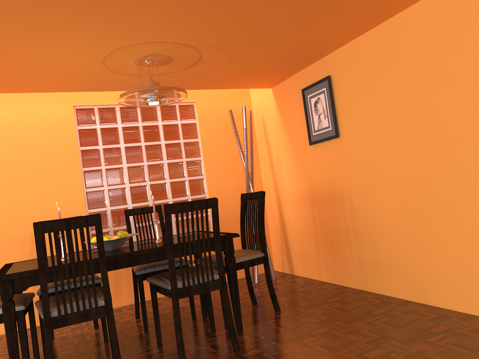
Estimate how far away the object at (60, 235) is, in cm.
227.1
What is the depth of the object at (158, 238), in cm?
257.7
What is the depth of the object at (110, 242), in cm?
245.1
